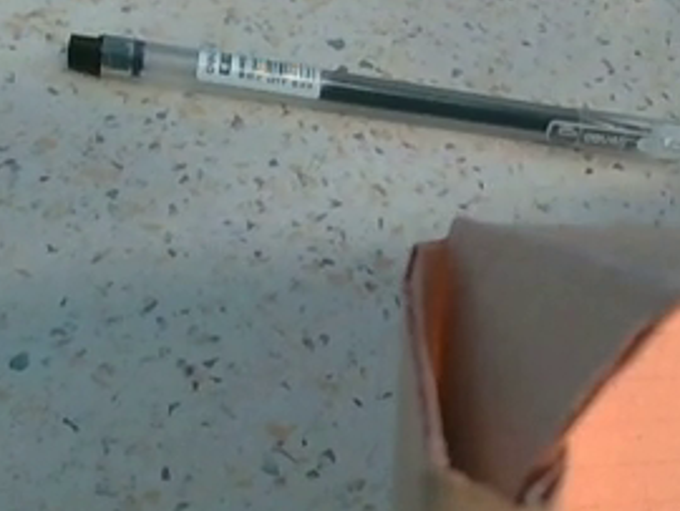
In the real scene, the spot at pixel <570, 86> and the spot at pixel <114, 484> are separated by 15 centimetres, point to point.
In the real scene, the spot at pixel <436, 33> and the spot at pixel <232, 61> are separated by 6 centimetres, point to point.
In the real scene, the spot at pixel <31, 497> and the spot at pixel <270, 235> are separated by 7 centimetres, point to point.
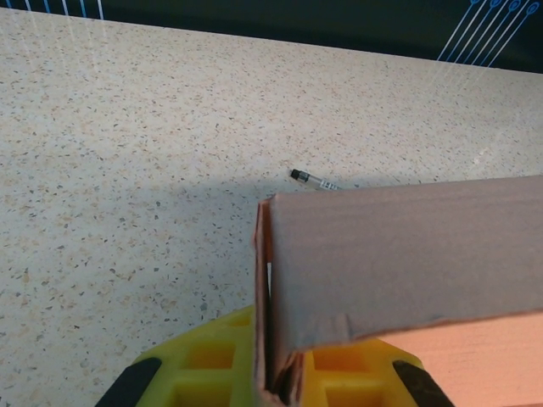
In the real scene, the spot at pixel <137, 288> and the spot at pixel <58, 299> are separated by 4 centimetres, point to point.
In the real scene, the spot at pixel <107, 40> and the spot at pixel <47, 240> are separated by 25 centimetres, point to point.
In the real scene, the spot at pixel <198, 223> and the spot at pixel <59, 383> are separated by 12 centimetres, point to point.
